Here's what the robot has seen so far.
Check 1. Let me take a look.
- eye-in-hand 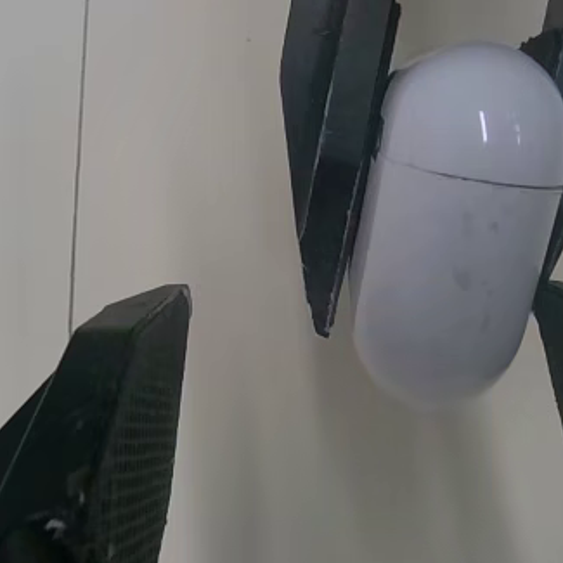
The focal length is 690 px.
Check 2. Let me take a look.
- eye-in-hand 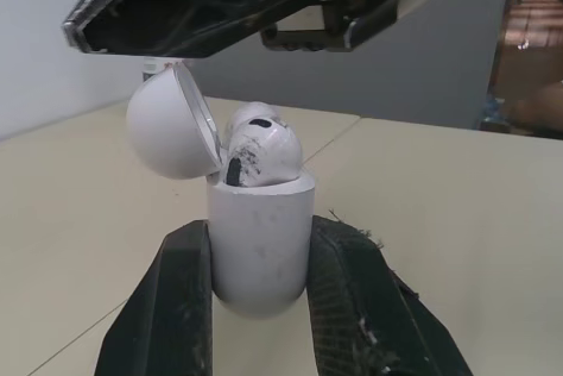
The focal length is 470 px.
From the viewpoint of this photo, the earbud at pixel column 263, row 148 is 8 centimeters away.
